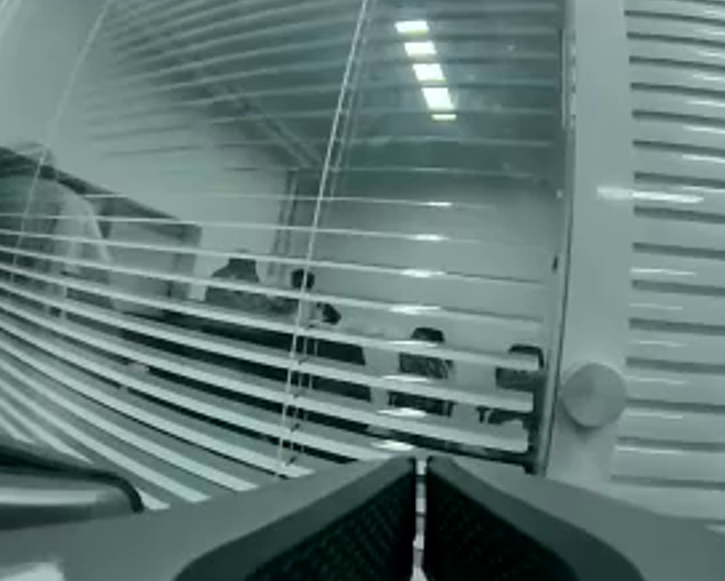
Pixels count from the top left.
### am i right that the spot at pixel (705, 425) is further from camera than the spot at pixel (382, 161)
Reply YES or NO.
NO

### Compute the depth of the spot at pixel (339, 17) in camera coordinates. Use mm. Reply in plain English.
Looks like 300 millimetres.

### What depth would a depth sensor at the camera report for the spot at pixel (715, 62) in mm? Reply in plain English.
Around 178 millimetres.

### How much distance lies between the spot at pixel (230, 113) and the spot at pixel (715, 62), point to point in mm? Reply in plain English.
372 millimetres or so.

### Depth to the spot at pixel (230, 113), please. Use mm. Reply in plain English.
327 millimetres or so.

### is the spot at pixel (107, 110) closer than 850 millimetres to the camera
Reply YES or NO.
YES

